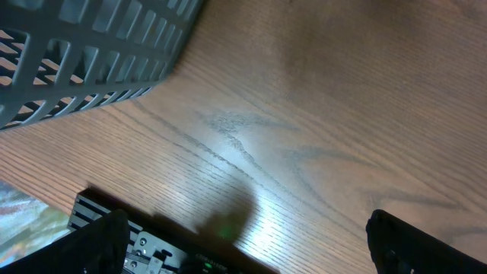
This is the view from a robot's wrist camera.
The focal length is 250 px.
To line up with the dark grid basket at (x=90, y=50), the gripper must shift left.
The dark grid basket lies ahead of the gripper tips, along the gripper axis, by 9 cm.
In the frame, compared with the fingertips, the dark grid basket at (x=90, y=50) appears higher.
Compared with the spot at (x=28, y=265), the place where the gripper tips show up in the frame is higher.
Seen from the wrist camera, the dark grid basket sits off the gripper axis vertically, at 5 cm up.
